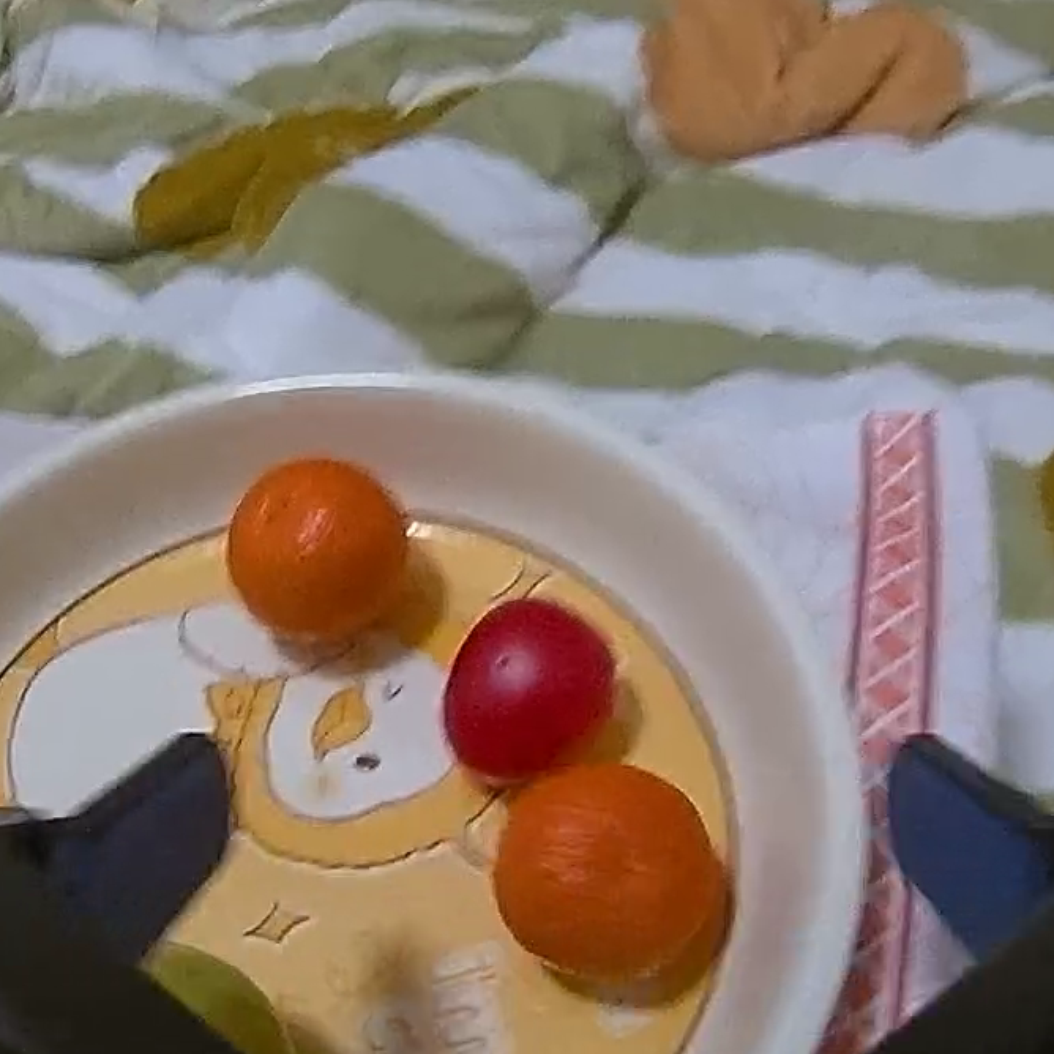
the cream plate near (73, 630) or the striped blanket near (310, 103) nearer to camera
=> The cream plate
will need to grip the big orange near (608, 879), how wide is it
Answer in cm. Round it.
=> 4cm
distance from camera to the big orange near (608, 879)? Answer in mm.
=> 174mm
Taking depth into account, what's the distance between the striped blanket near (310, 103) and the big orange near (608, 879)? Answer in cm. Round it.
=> 69cm
